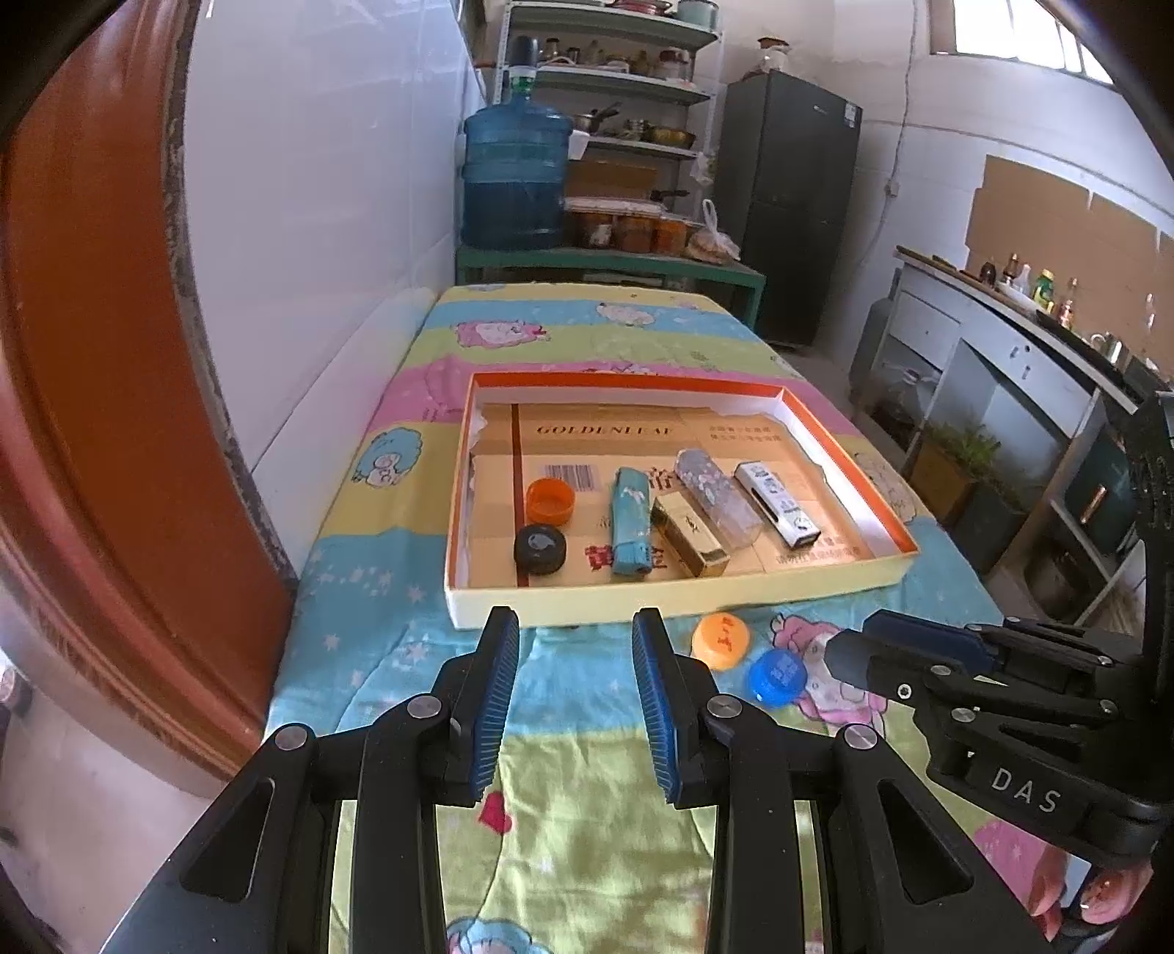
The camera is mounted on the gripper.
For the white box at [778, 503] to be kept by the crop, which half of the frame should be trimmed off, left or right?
left
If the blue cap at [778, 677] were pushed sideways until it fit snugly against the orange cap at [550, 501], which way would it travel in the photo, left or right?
left
